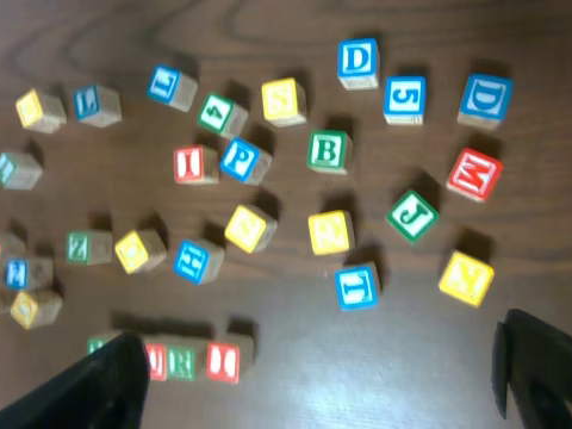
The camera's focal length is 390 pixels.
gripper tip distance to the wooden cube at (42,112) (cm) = 43.9
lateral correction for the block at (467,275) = right
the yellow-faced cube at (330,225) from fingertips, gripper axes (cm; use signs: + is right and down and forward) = [+1.3, +6.8, +20.7]
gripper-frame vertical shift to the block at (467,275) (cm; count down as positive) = +8.8
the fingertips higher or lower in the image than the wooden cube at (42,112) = lower
